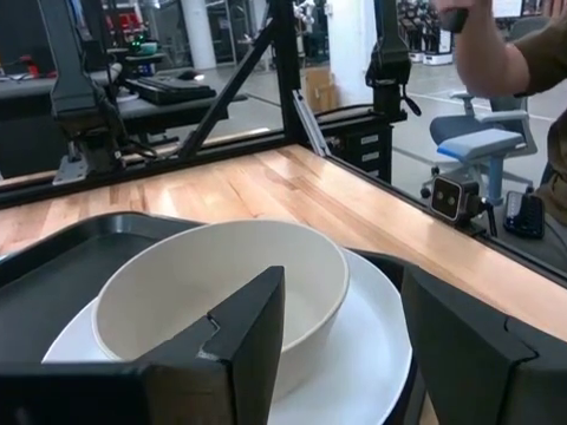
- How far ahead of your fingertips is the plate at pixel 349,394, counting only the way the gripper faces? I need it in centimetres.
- Approximately 10.1cm.
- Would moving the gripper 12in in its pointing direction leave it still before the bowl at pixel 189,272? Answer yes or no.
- no
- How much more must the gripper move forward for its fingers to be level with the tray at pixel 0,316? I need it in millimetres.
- About 216mm along the axis.
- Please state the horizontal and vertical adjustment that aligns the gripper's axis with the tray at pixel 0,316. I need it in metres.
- Aligning the claw with the tray at pixel 0,316 in the gripper's own frame takes 0.313m left and 0.164m down.
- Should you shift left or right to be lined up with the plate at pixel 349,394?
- Right for the plate at pixel 349,394.
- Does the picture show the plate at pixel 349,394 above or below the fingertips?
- The plate at pixel 349,394 appears below the fingertips in the picture.
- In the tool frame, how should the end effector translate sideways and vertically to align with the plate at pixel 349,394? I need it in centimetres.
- The alignment correction needed for the plate at pixel 349,394 in the gripper's own frame is 1.6cm right and 14.3cm down.
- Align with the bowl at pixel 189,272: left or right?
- The answer is left.
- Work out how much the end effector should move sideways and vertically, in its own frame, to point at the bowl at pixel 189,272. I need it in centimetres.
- The sideways and vertical offset from the gripper's axis to the bowl at pixel 189,272 is 11.1cm left and 9.8cm down.
